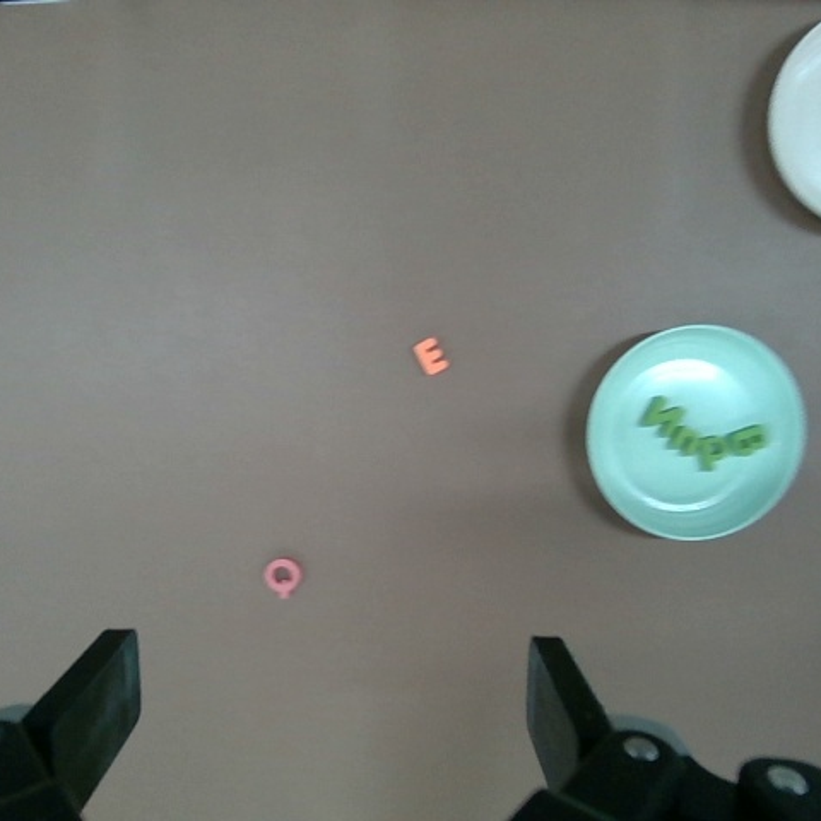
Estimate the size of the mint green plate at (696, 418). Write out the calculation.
True size ≈ 20.1 cm
Edge pixels: (587, 432), (804, 432)
Size in pixels = 804 - 587 = 217 px
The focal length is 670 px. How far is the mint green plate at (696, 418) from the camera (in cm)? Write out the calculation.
Depth = focal length · true size / size in pixels = 670 · 20.1 / 217 = 62.1 cm
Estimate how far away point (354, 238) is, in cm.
61.7
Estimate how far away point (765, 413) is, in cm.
61.8
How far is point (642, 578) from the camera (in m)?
0.639
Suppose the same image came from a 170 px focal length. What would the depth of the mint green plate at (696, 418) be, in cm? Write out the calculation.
Depth = focal length · true size / size in pixels = 170 · 20.1 / 217 = 15.7 cm
